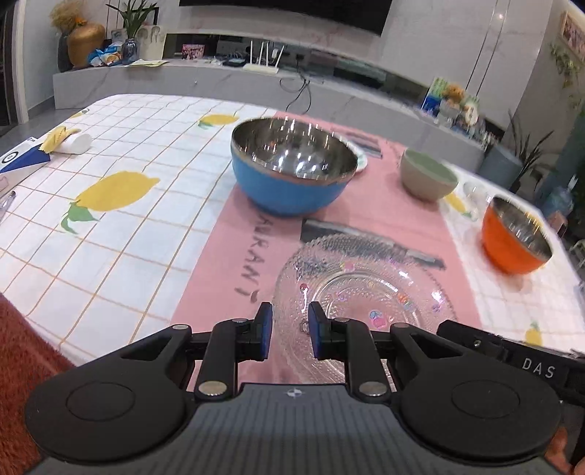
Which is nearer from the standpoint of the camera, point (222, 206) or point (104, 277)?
point (104, 277)

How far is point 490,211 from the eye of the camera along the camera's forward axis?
295 mm

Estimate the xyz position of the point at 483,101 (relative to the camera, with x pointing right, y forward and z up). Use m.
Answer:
(1.301, 1.335, 0.976)

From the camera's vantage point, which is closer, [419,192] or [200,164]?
[200,164]

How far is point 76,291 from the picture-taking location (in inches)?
6.47

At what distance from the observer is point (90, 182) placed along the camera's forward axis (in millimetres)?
254

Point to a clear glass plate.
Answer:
[369,296]

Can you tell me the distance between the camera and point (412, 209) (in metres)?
0.35

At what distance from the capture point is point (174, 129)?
0.38 m

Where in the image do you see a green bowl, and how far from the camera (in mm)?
(427, 176), 332 mm

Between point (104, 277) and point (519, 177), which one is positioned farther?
point (519, 177)

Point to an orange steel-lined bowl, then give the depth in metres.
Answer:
[515, 237], 0.253 metres

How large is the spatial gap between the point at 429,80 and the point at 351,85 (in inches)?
20.44

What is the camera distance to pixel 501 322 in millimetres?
239

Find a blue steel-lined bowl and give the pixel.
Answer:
(292, 167)

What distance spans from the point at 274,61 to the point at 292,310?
5.240ft

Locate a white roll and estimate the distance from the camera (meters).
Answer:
[72, 141], 0.267 meters

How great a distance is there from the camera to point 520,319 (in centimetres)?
24.8

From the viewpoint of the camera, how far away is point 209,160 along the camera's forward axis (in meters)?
0.33

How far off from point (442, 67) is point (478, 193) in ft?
4.51

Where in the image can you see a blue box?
(21,160)

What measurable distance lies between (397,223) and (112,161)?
37.7 centimetres

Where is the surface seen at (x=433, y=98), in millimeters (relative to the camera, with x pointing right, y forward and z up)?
(894, 1391, 934)
